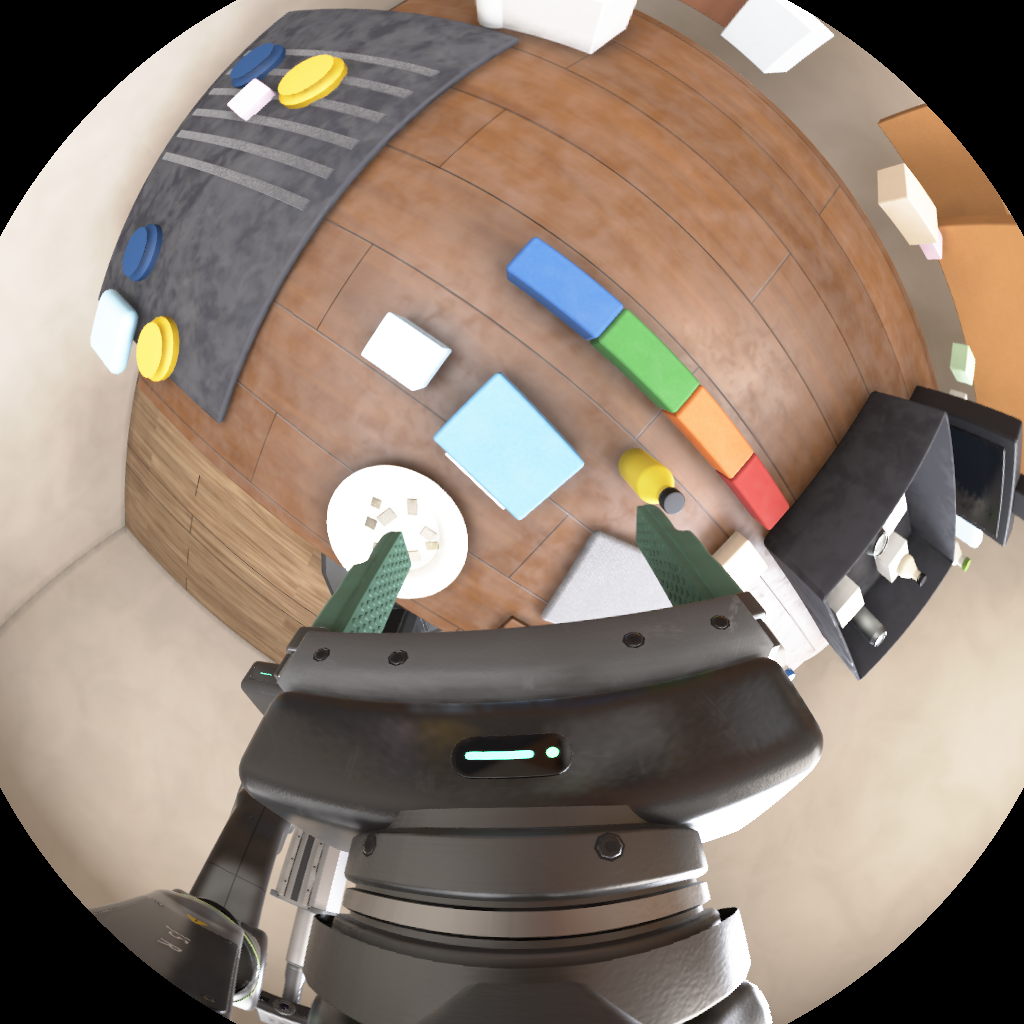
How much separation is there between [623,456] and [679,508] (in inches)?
5.26

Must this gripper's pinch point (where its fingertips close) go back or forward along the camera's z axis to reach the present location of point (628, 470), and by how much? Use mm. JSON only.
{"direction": "forward", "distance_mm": 252}

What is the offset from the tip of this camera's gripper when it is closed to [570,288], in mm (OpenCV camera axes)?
(59, -254, 159)

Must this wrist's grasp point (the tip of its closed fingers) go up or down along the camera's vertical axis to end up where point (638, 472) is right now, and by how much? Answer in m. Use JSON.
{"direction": "up", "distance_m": 0.058}

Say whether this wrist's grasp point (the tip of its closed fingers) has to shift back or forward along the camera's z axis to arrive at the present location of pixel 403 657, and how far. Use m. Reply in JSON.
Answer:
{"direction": "back", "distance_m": 0.095}

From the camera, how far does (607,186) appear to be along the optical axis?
30.2 cm

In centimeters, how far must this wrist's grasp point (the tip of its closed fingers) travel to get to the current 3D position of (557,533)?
34.8

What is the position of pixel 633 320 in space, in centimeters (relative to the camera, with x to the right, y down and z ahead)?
(13.5, -21.3, 33.5)

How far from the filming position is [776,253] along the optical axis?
31.4cm

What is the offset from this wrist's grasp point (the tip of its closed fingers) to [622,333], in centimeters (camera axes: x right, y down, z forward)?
(11.9, -21.0, 17.8)

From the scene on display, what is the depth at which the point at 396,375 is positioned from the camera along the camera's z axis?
0.359 metres

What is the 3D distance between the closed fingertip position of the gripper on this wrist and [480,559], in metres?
0.370

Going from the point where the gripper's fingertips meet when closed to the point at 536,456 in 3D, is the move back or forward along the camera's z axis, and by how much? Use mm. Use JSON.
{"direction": "forward", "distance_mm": 240}

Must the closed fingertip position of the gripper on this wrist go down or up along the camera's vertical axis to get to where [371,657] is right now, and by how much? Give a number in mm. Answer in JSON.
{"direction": "down", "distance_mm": 21}

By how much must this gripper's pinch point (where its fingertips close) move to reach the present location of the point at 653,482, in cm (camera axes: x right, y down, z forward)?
(15.1, -4.4, 19.9)

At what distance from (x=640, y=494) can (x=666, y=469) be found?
0.042m

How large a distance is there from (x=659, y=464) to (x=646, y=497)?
4.2 cm

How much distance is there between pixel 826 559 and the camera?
14.47 inches

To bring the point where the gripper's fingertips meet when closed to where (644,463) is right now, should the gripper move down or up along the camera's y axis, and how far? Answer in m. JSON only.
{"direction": "up", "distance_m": 0.069}

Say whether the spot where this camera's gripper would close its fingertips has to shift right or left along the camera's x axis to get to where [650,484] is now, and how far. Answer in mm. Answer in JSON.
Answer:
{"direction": "right", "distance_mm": 149}
